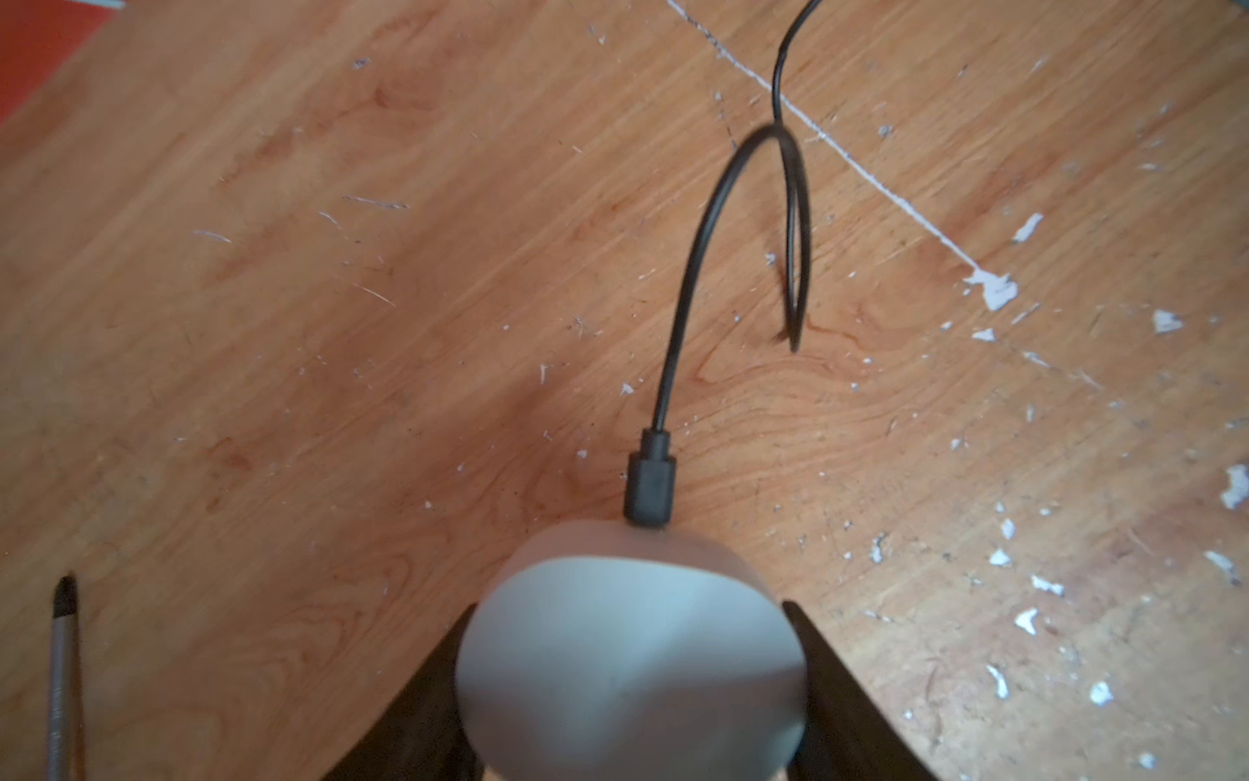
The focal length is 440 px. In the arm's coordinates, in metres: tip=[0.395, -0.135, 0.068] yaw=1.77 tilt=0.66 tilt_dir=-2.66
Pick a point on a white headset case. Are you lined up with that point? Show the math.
White headset case: pixel (628, 676)
Spot straight below the gripper: (632, 625)
Gap right in the image ≈ 0.005 m
Gap up in the image ≈ 0.002 m
Image right, in the arm's axes = (cos(yaw), sin(yaw)) = (cos(1.77), sin(1.77)) = (-0.198, 0.980)
Image up, in the arm's axes = (-sin(yaw), cos(yaw)) = (-0.980, -0.198)
Move = gap right × image right + gap up × image up = 0.005 × (-0.198, 0.980) + 0.002 × (-0.980, -0.198) = (-0.003, 0.005) m
Target = tip + move = (0.395, -0.135) + (-0.003, 0.005) = (0.392, -0.130) m
Distance to move = √((-0.003)² + 0.005²) = 0.006 m
Lined up (within 0.02 m)? 0.006 < 0.02, so yes
